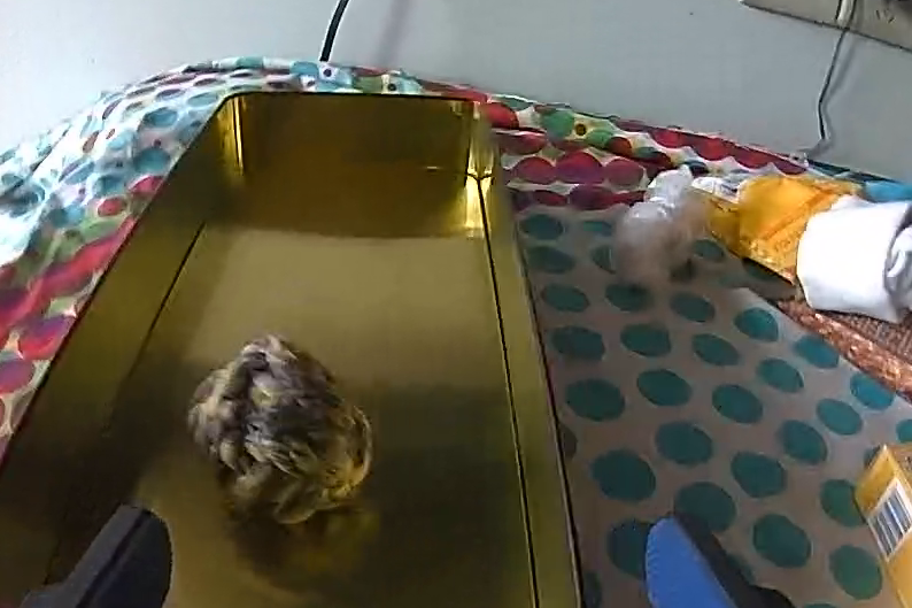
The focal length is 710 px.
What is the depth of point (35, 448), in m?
0.186
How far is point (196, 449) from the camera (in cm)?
24.3
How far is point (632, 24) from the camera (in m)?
0.495
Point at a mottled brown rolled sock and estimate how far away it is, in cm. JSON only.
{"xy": [280, 436], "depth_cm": 19.3}
